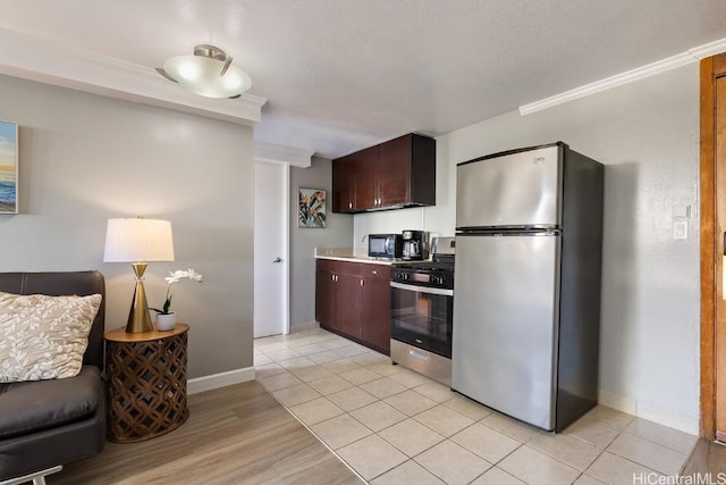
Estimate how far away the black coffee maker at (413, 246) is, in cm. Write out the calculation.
Endpoints: (415, 230), (415, 260)
Physical size ~ 32.7 cm
Size in the image = 260 - 230 = 30 px
Focal length ~ 340 px
Distance = focal length * physical size / size in the image = 340 * 32.7 / 30 = 370.6 cm
